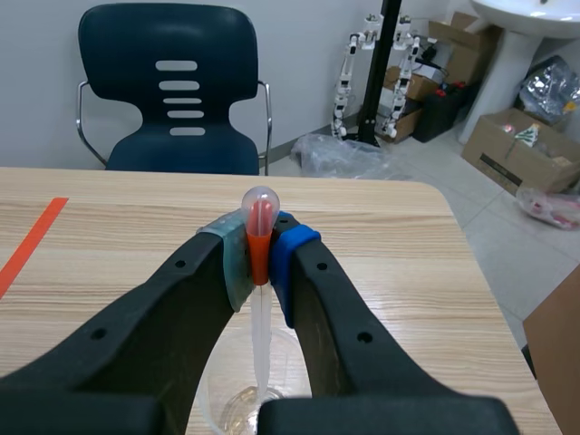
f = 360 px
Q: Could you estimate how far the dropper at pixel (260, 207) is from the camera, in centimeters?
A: 10.7 cm
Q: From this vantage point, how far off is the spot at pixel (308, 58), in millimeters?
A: 1446 mm
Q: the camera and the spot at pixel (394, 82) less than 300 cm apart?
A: Yes
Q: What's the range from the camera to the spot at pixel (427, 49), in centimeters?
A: 181.5 cm
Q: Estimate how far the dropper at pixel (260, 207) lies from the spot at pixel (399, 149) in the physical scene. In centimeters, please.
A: 181.9 cm
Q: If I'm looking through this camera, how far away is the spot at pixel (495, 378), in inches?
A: 12.9 in
